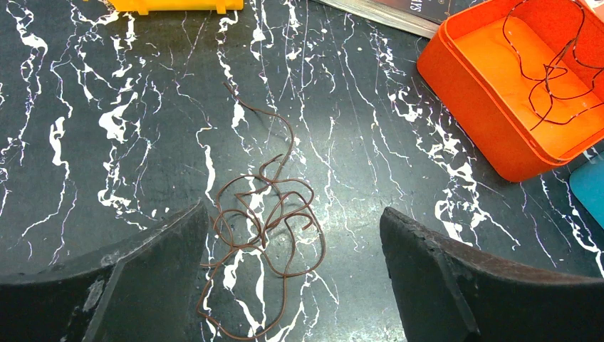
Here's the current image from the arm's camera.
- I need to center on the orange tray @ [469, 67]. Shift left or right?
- Confirmed: right.
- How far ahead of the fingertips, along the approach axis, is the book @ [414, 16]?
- Around 30.6 centimeters to go.
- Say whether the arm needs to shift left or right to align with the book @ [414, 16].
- Right, judging by the image.
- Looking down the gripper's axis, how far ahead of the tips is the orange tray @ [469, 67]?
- Roughly 19.5 centimeters.
